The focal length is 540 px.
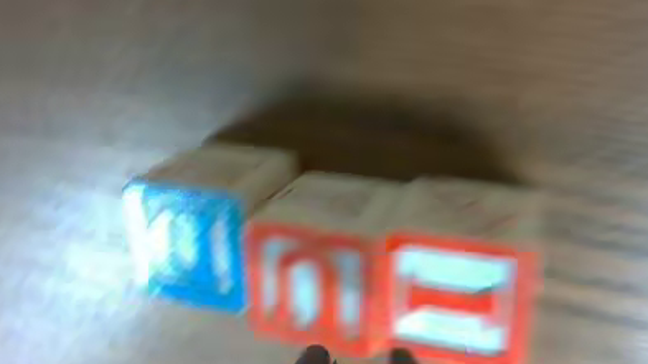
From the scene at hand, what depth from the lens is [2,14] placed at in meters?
0.160

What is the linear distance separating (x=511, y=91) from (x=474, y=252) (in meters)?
0.039

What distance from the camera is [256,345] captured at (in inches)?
6.69

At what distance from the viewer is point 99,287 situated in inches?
7.34

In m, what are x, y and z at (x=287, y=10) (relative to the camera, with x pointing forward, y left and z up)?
(0.128, 0.008, 0.041)

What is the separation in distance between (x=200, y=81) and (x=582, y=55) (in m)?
0.094

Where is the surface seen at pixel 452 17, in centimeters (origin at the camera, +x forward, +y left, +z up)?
(11.5, -2.8, 3.6)

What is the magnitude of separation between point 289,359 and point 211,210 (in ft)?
0.234

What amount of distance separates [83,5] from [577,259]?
0.144m

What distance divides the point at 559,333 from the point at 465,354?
0.127ft

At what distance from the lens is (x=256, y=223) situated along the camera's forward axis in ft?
0.380

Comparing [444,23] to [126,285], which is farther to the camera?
[126,285]

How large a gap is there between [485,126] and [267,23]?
0.058m

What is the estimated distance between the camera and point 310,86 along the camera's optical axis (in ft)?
0.435

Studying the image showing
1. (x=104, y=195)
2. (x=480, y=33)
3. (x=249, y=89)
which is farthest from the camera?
(x=104, y=195)

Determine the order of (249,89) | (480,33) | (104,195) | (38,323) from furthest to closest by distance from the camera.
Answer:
(38,323) > (104,195) > (249,89) > (480,33)

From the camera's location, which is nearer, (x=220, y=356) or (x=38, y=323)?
(x=220, y=356)

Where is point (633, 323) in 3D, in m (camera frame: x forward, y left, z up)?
(0.124, -0.074, -0.034)

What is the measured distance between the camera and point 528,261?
99 mm

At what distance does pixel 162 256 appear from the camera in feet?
0.418

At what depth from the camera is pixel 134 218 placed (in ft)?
0.417

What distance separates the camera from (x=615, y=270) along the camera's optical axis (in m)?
0.121
